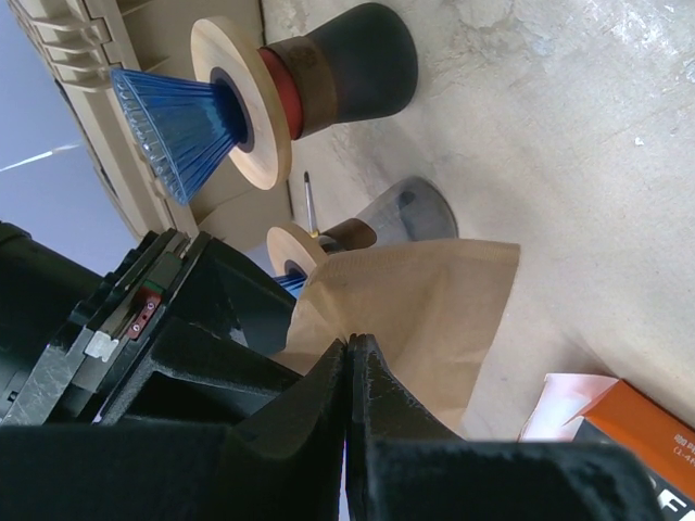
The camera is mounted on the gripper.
<question>What's the range from the camera to point <111, 250>?</question>
<answer>0.793 m</answer>
<question>Which one is more in the foreground, point <219, 351> or point <535, 77>?</question>
<answer>point <219, 351></answer>
<question>How far does point <445, 186> sit from point <491, 420>?</question>
<answer>0.291 m</answer>
<question>Along the viewing direction, how far away is point <445, 186>?</question>
<answer>0.408 m</answer>
<question>Guess how far point <578, 420> is from the lens.</question>
<answer>0.330 m</answer>
<question>Estimate depth: point <491, 420>.</question>
<answer>0.529 m</answer>
